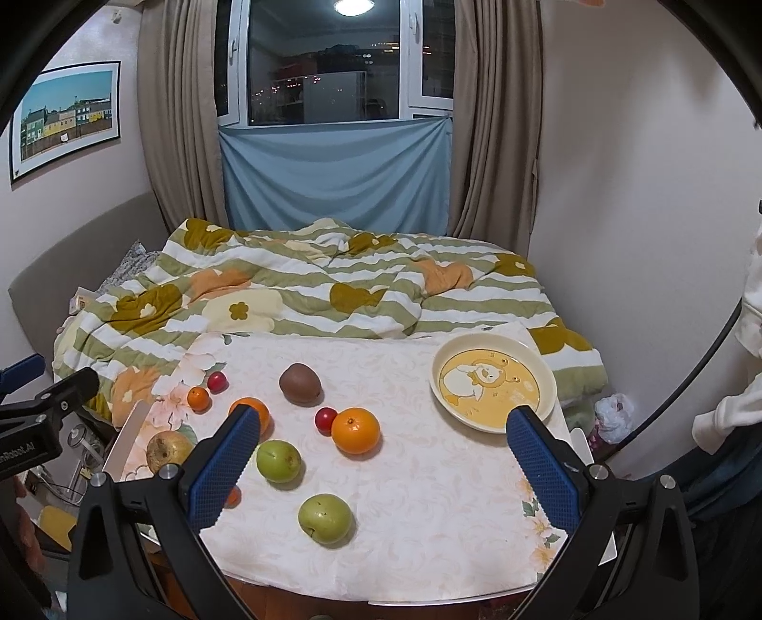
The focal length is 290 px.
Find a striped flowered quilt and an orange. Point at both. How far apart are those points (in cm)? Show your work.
Striped flowered quilt: pixel (309, 286), depth ≈ 95.9 cm
Orange: pixel (356, 429), depth ≈ 32.5 cm
Offset in the image plane ≈ 32.9 cm
Depth offset = 95.9 - 32.5 = 63.4 cm
Straight-line distance = sqrt(offset in the image plane^2 + depth offset^2) = sqrt(32.9^2 + 63.4^2) = 71.4 cm
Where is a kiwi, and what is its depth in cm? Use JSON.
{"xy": [299, 384], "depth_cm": 39.1}
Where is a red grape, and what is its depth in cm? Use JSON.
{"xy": [325, 419], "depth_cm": 35.9}
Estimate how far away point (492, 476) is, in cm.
31.2
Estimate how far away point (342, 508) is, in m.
0.25
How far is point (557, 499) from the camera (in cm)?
6.3
